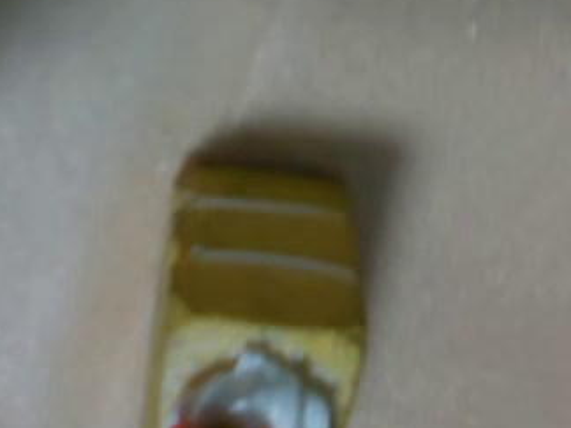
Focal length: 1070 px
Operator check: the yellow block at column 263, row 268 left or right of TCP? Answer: It's right for the yellow block at column 263, row 268.
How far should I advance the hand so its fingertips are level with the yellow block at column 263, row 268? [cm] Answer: 1.7 centimeters.
